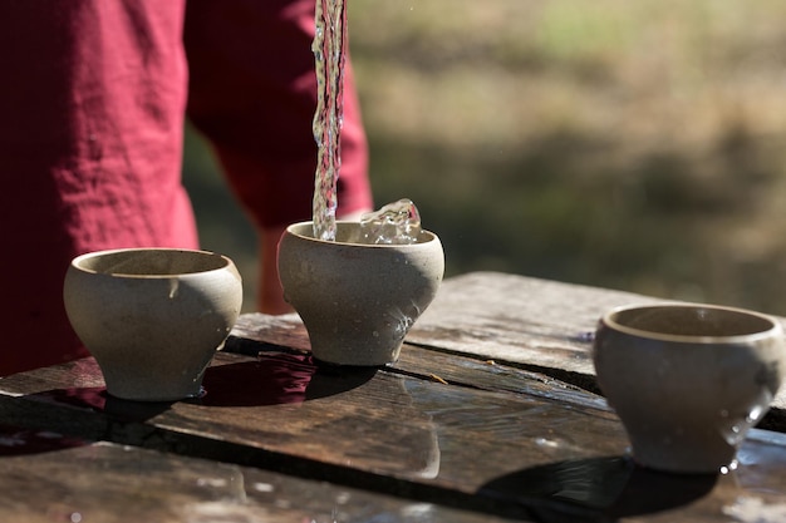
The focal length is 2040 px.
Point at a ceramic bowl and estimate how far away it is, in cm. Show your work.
Pixel: (152, 316)
Endpoints: (65, 310), (235, 320)
Span in the image = √((235 - 65)² + (320 - 310)²) = 170 px
Physical span ≈ 8.2 cm
Distance = focal length × physical span / span in the image = 2040 × 8.2 / 170 = 98.4 cm
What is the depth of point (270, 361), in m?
1.09
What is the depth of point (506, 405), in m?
1.01
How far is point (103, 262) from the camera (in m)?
1.03
